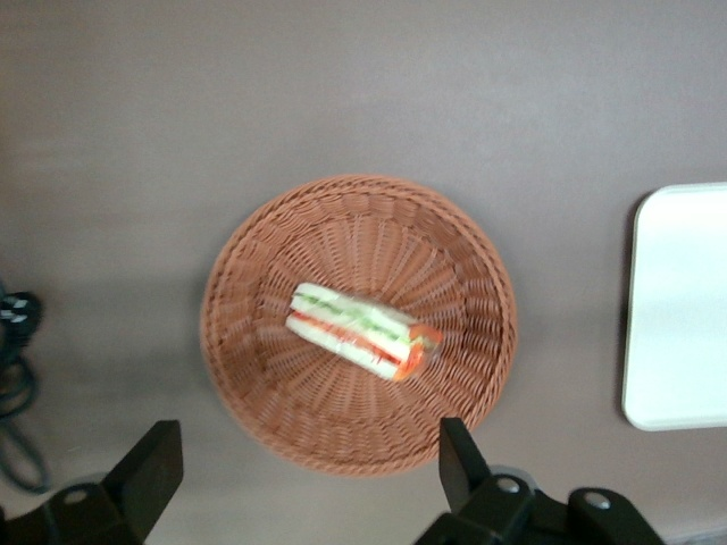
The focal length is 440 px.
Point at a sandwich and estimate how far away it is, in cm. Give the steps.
Pixel: (361, 330)
Opposite edges: (346, 359), (374, 303)
Size in the image = sqrt((374 - 346)^2 + (359 - 303)^2) = 63 px
Real size: about 5.3 cm
Depth = focal length * real size / size in the image = 440 * 5.3 / 63 = 37.0 cm
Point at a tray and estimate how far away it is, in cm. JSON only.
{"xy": [682, 307], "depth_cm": 46.7}
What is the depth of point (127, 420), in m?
0.483
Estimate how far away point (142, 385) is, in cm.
47.5
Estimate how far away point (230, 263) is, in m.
0.395
